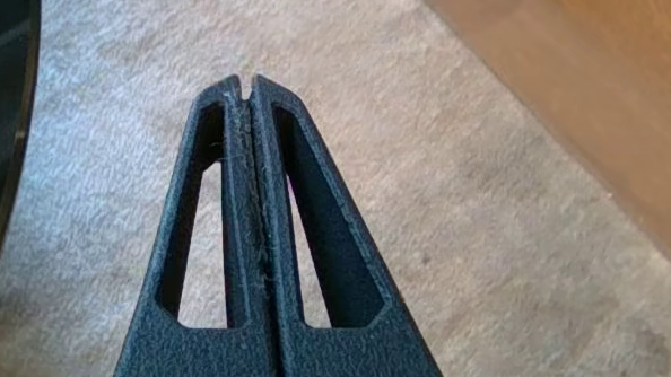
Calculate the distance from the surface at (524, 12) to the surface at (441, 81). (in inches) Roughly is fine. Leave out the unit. 6
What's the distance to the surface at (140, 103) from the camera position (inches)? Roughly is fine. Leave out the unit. 32
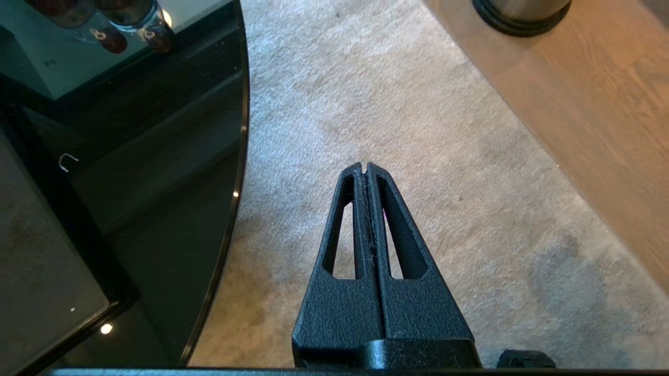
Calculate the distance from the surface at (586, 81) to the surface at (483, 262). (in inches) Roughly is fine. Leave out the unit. 19
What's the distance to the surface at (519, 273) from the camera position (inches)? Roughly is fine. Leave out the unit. 27
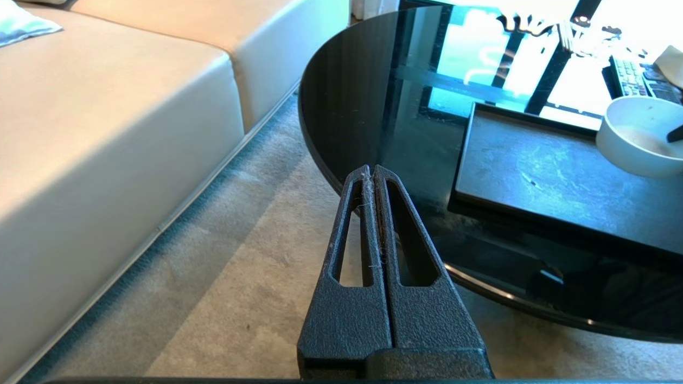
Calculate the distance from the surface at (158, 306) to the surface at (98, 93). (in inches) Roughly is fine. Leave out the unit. 19
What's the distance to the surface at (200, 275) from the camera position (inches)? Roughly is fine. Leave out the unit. 35
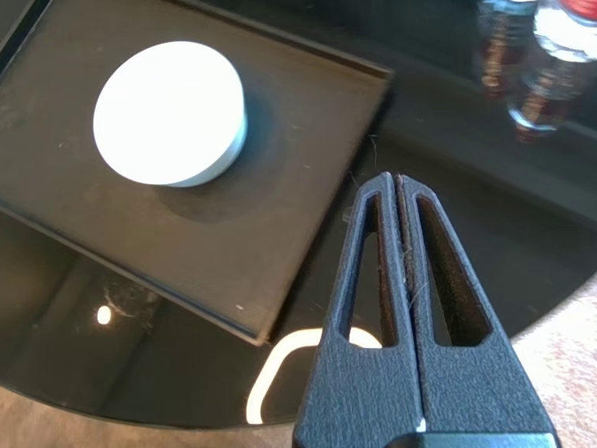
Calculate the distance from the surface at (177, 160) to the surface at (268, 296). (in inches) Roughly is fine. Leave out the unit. 5
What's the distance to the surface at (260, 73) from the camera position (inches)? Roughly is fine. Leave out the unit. 18
